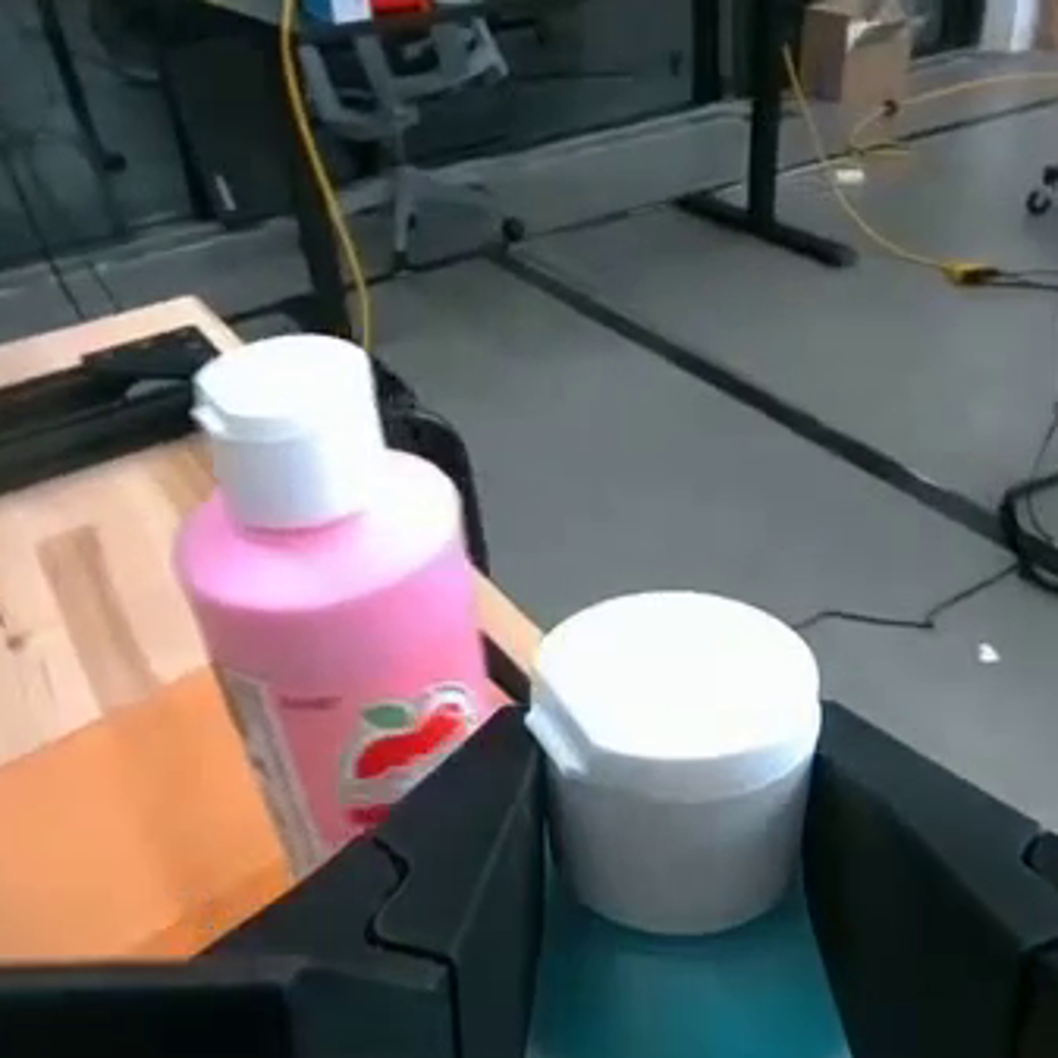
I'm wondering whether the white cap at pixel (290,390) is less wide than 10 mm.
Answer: No
